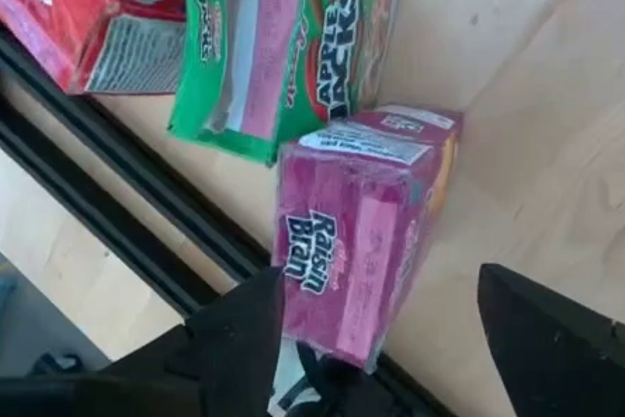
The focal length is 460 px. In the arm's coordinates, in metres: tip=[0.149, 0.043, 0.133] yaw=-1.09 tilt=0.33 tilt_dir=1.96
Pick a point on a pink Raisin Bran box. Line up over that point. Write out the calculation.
Pink Raisin Bran box: at (365, 170)
Going straight down, the gripper lands at: (399, 240)
Error right in the image: about -0.011 m
Error up in the image: about 0.020 m
Image right, in the arm's axes = (cos(yaw), sin(yaw)) = (cos(-1.09), sin(-1.09)) = (0.462, -0.887)
Image up, in the arm's axes = (-sin(yaw), cos(yaw)) = (0.887, 0.462)
Move = error right * image right + error up * image up = -0.011 * (0.462, -0.887) + 0.020 * (0.887, 0.462) = (0.013, 0.019) m
New position = tip + move = (0.149, 0.043) + (0.013, 0.019) = (0.162, 0.062) m
Length of the move = sqrt(0.013^2 + 0.019^2) = 0.023 m
Lined up before the move (within 0.02 m)? 0.023 >= 0.02, so no
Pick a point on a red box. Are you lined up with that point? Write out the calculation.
Red box: at (100, 27)
Going straight down, the gripper lands at: (399, 240)
Error right in the image: about -0.107 m
Error up in the image: about 0.061 m
Image right, in the arm's axes = (cos(yaw), sin(yaw)) = (cos(-1.09), sin(-1.09)) = (0.462, -0.887)
Image up, in the arm's axes = (-sin(yaw), cos(yaw)) = (0.887, 0.462)
Move = error right * image right + error up * image up = -0.107 * (0.462, -0.887) + 0.061 * (0.887, 0.462) = (0.005, 0.123) m
New position = tip + move = (0.149, 0.043) + (0.005, 0.123) = (0.154, 0.166) m
Length of the move = sqrt(0.005^2 + 0.123^2) = 0.123 m
Lined up (within 0.02 m)? 0.123 >= 0.02, so no
